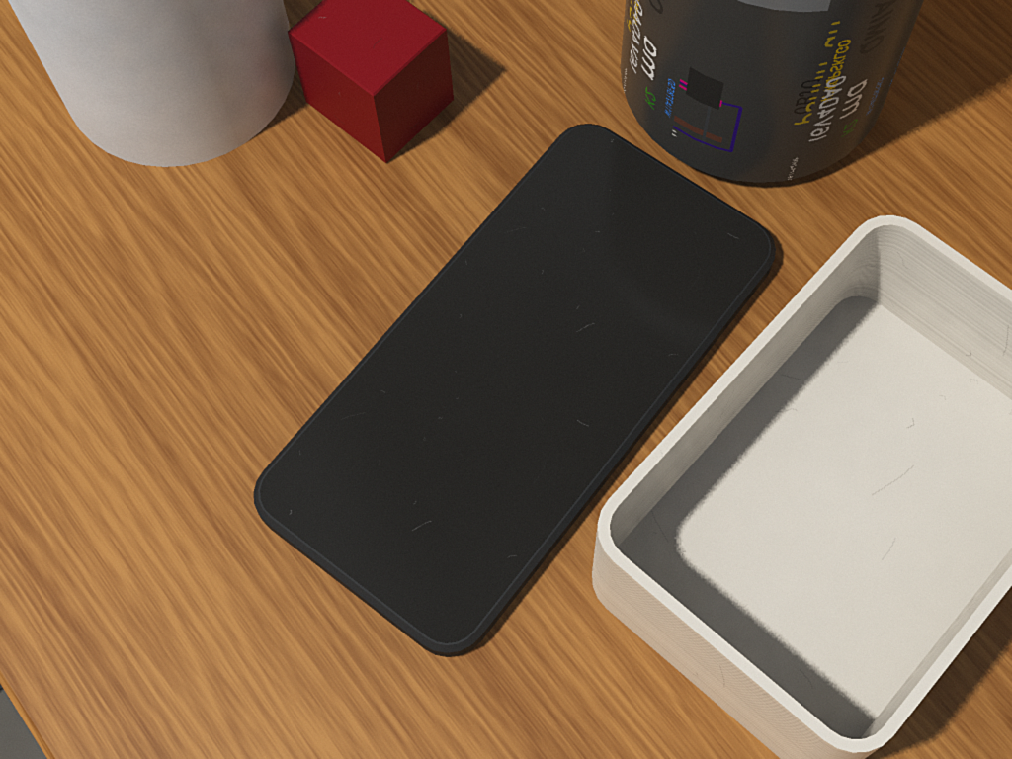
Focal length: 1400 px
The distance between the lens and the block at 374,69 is 14.9 in.
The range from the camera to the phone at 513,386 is 14.5 in.
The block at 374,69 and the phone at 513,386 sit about 3.7 in from each other.
